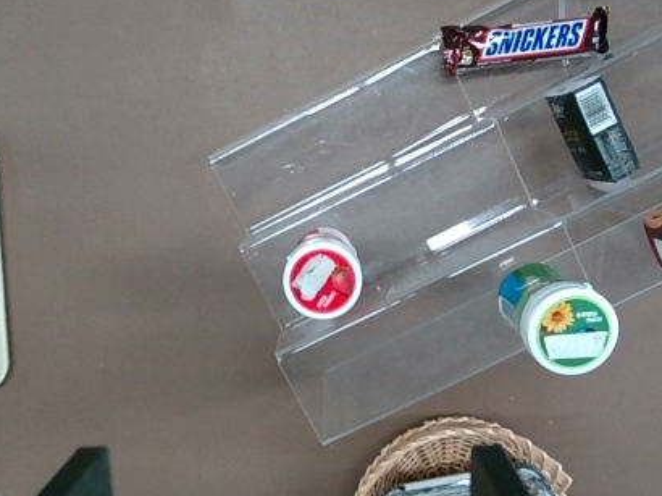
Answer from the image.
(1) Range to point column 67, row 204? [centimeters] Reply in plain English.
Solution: The camera is separated from point column 67, row 204 by 58.4cm.
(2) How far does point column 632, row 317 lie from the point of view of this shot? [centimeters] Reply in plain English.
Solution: Looking through the camera, point column 632, row 317 is about 58.5cm away.
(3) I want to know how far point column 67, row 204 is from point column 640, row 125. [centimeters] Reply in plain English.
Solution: The estimated distance from point column 640, row 125 to point column 67, row 204 is 51.2cm.
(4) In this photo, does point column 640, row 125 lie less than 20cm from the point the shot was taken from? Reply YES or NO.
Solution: NO
